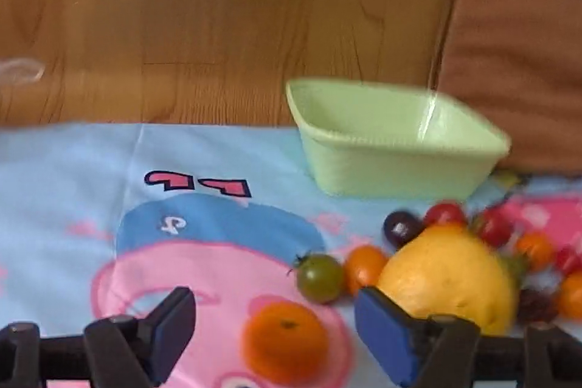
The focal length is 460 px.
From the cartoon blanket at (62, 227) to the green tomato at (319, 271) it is 17 centimetres.
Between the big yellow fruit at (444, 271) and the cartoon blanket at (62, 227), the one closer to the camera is the big yellow fruit.
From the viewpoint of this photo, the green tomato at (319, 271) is 23 centimetres away.
